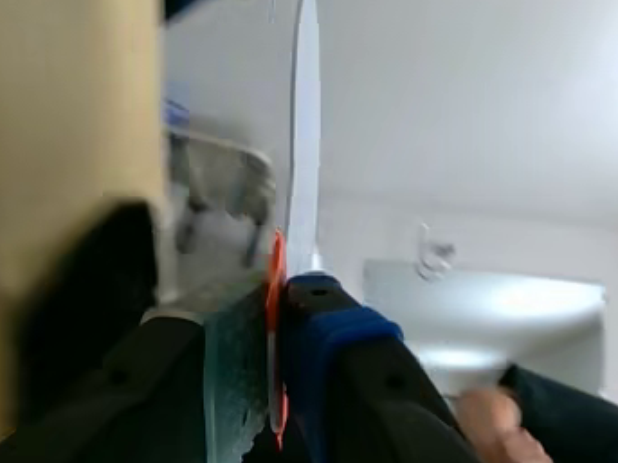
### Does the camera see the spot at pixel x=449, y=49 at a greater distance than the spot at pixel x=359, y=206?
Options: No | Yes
No

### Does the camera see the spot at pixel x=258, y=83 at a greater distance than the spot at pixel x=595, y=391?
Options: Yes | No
No

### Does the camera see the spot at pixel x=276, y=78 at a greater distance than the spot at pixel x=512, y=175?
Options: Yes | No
No

